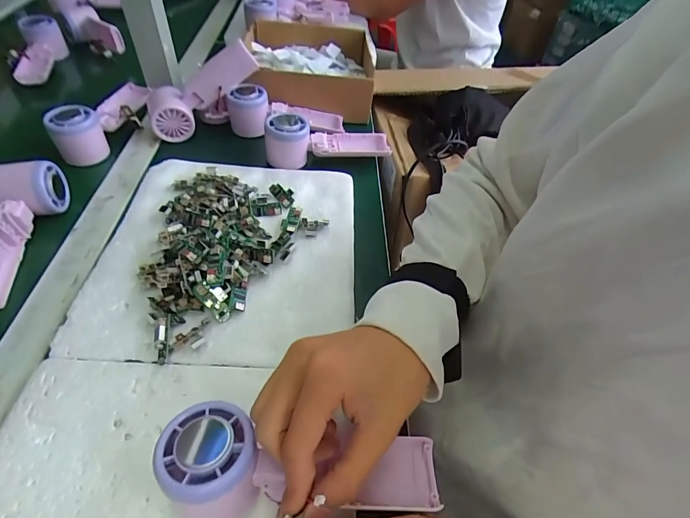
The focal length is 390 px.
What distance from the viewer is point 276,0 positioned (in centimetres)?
69.0

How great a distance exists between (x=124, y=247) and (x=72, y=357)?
0.393 ft

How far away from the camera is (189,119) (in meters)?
0.509

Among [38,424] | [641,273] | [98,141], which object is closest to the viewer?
[641,273]

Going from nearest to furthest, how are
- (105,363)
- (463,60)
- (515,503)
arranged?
(515,503) → (105,363) → (463,60)

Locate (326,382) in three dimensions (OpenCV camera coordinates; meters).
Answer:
(-0.010, 0.066, 0.208)

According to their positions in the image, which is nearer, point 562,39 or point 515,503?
point 515,503

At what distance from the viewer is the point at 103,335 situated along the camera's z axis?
1.064 ft

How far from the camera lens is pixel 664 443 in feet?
0.545

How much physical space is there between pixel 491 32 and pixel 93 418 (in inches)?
40.74

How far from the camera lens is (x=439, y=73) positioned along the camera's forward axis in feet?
2.782

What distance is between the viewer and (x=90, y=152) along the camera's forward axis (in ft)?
1.571

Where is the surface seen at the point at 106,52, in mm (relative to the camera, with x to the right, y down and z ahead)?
(-416, -360, 676)

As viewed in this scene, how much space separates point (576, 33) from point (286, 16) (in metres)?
1.927

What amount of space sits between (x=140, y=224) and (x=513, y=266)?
0.368 m

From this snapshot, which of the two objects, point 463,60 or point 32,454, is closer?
point 32,454

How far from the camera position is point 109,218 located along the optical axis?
1.388ft

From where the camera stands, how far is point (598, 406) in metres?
0.197

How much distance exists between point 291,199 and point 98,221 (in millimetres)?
207

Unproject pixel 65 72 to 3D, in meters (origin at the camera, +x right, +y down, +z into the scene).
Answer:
(-0.474, -0.316, 0.657)

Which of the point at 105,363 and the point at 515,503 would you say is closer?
the point at 515,503

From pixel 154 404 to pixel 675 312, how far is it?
32.5 centimetres

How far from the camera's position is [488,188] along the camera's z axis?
1.126ft
